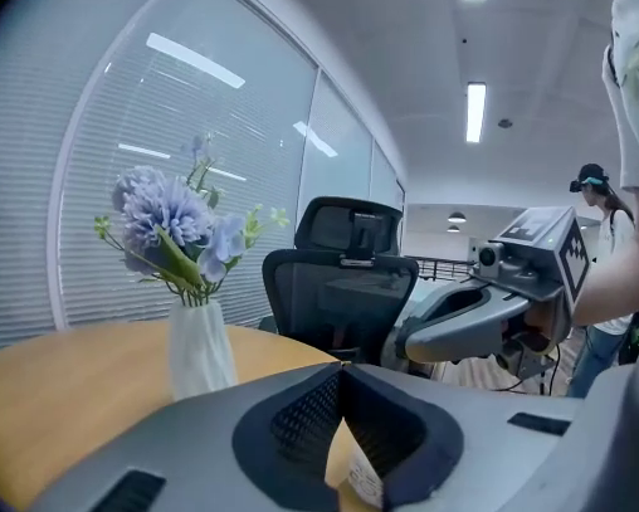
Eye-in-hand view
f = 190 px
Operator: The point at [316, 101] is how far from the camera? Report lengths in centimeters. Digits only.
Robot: 117.2
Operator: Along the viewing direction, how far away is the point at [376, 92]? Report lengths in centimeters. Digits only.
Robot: 199.6
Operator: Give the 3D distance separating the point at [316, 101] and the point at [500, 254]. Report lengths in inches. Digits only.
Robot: 60.7
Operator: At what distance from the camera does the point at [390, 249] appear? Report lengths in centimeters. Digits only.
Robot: 59.4
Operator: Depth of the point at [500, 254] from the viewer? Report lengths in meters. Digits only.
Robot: 0.127
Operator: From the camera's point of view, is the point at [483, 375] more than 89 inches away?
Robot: no
